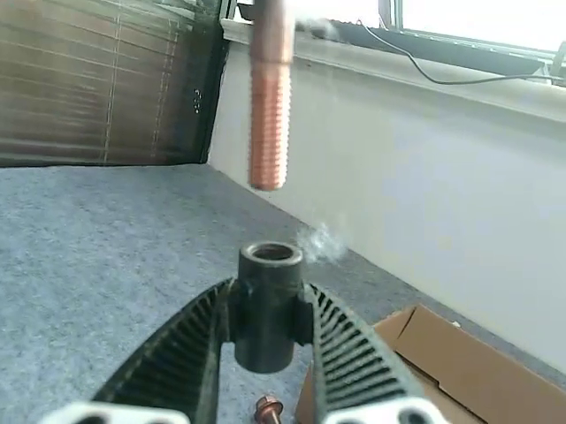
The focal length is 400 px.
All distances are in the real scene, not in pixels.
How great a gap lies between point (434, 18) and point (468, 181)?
0.280 meters

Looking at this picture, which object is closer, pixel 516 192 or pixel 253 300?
pixel 253 300

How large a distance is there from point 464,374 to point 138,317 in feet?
0.921

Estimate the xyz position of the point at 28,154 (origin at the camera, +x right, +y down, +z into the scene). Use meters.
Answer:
(-0.392, -0.087, 0.594)

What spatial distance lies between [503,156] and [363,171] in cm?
18.0

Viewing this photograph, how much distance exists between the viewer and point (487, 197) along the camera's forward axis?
17.89 inches

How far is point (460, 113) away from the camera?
1.529 ft

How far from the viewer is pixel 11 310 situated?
31.4cm

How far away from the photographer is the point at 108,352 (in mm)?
300

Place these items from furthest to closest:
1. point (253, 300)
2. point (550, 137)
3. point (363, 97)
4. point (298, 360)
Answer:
point (363, 97) > point (550, 137) > point (298, 360) > point (253, 300)

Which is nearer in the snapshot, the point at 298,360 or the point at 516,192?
the point at 298,360

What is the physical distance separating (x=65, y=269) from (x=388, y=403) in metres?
0.384

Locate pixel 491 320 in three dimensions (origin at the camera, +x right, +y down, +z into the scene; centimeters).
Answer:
(23.0, 12.5, 46.4)

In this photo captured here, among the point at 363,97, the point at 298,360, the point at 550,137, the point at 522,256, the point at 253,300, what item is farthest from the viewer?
the point at 363,97

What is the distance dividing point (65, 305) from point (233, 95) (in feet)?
1.656

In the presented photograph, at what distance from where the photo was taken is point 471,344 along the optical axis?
0.340 metres

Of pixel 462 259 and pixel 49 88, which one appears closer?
pixel 462 259

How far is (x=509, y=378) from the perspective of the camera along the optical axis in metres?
0.317

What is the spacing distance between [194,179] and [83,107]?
201 mm

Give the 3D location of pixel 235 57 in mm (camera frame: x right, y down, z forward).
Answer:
(-103, -279, 722)

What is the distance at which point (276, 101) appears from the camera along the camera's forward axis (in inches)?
4.18

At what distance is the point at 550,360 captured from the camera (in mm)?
426

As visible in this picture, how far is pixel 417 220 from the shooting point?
0.515 meters
